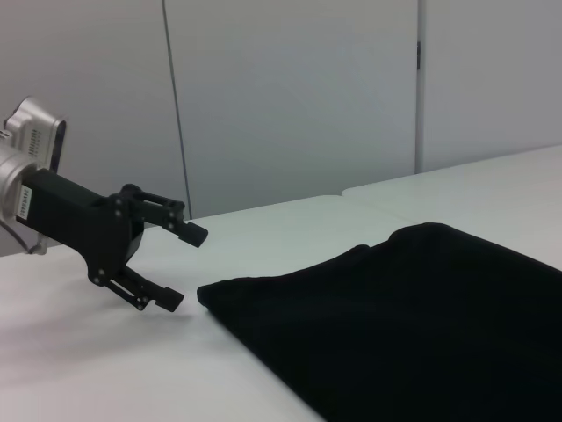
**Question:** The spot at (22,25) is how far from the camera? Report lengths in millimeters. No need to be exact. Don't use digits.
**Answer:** Six hundred ninety-four millimetres

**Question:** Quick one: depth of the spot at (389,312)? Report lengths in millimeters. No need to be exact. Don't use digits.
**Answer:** Four hundred thirty millimetres

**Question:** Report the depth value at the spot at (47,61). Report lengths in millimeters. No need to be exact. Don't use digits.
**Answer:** Seven hundred eighteen millimetres

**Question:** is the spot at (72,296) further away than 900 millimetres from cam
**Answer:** No

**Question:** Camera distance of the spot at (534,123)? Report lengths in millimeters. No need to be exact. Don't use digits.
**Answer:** Nine hundred eighty millimetres

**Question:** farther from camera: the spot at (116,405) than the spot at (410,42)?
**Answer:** No

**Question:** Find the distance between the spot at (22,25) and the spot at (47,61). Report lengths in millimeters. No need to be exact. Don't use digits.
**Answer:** Fifty-two millimetres

